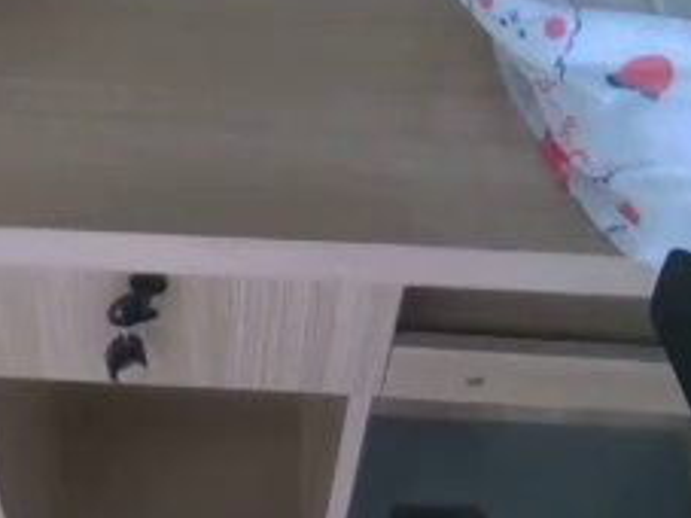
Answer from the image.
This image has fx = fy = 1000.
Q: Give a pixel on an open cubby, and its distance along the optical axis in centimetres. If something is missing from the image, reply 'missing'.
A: (178,516), 92.4 centimeters
